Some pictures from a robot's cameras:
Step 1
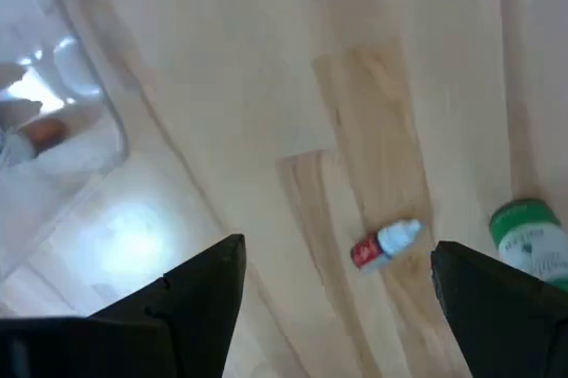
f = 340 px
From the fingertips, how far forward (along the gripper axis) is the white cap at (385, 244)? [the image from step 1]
0.086 m
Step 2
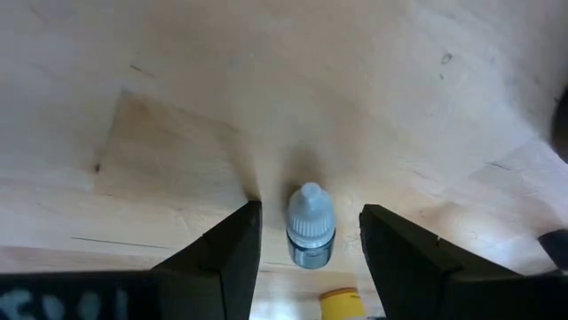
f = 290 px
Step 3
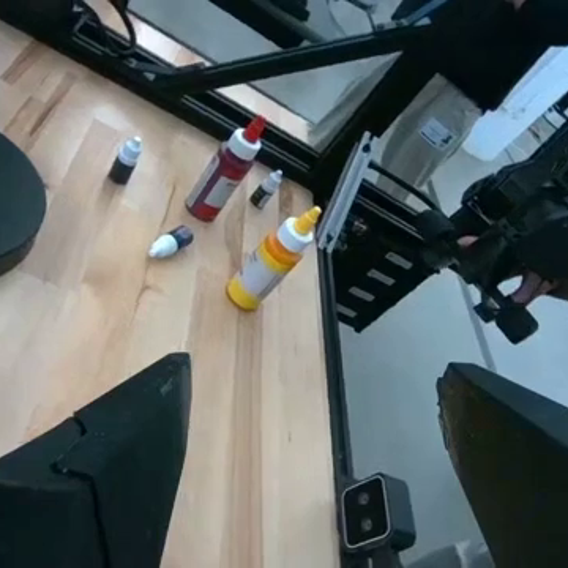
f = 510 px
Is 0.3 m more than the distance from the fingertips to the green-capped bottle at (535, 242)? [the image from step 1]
yes
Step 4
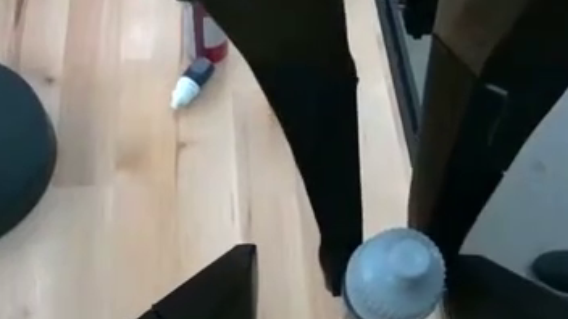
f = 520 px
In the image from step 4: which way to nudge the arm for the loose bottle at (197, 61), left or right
left
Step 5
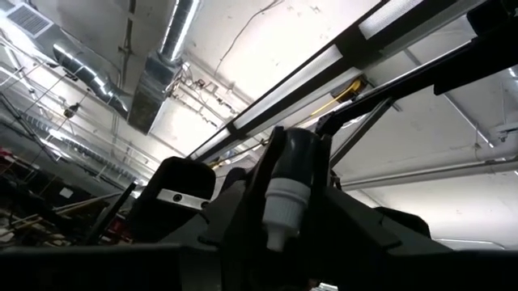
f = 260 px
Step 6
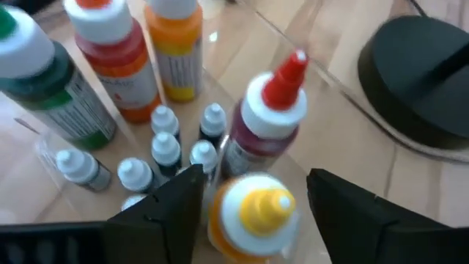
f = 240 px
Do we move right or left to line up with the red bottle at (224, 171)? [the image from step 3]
left
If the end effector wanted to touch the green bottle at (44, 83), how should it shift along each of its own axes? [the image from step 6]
left by 0.102 m, then up by 0.040 m, then forward by 0.016 m
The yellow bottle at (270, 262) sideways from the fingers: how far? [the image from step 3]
left by 0.014 m
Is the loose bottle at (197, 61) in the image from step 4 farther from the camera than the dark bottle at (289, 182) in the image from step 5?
yes
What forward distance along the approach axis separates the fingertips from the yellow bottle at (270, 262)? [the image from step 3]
0.315 m
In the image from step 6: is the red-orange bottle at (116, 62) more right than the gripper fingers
no
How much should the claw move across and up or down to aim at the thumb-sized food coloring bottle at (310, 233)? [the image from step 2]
left by 0.002 m, then down by 0.003 m
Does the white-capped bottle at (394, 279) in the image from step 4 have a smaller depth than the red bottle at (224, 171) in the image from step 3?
yes
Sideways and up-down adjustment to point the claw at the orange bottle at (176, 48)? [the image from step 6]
left by 0.048 m, then up by 0.055 m
